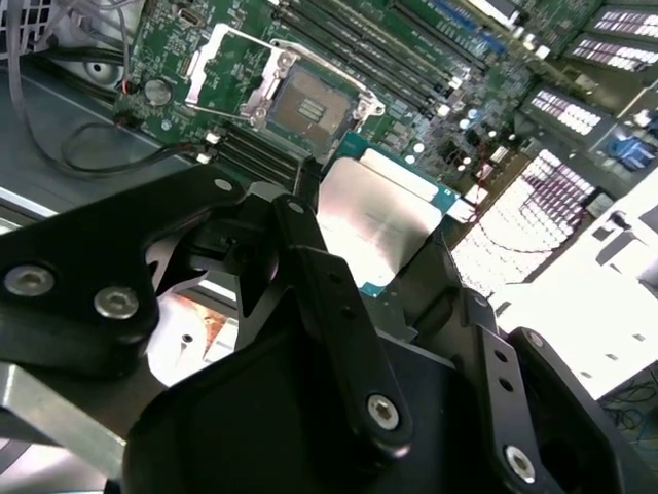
the point at [300, 136] camera depth: 33.6 centimeters
larger camera distance the point at [586, 419] or the point at [452, 315]: The point at [452, 315]
farther target (the point at [608, 440], the point at [77, 97]): The point at [77, 97]
the point at [642, 388] or the point at [65, 126] farther away: The point at [642, 388]
estimated 3D distance, the point at [586, 419] to the point at [642, 388]: 217.2 centimeters
